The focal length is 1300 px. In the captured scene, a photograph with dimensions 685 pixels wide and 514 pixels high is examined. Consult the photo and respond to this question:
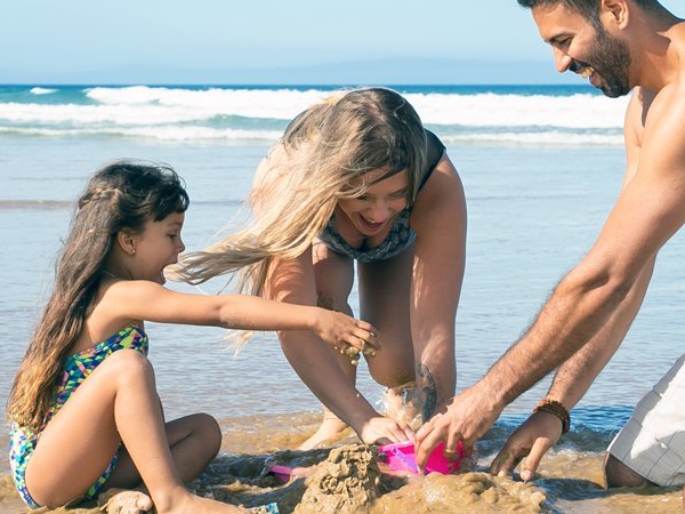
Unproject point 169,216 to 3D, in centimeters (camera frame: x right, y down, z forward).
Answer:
(-48, -11, 365)

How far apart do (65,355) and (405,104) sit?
1335 millimetres

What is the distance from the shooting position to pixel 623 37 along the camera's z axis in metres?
3.39

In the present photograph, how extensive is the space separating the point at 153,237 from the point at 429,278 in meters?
1.14

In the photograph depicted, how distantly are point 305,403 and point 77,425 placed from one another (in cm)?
155

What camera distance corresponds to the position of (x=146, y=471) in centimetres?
337

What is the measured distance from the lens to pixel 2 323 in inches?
241

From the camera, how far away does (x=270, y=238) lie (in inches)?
157

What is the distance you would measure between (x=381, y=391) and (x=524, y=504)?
5.80 feet

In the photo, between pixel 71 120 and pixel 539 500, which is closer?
pixel 539 500

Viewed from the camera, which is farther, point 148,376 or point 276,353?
point 276,353

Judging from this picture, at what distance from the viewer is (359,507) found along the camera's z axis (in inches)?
134

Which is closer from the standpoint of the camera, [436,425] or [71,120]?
[436,425]

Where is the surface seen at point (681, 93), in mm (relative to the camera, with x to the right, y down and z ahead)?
(832, -402, 3187)

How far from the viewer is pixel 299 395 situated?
4973 mm

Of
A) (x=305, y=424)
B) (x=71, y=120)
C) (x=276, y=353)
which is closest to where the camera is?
(x=305, y=424)

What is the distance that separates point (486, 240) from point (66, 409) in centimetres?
561

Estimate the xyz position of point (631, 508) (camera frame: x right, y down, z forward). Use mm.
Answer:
(795, 692, 3567)

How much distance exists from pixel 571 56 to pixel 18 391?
1736 mm

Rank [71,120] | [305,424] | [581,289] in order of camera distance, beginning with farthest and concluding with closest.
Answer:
1. [71,120]
2. [305,424]
3. [581,289]

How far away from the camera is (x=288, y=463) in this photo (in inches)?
157

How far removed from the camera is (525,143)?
21.4 metres

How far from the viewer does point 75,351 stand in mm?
3601
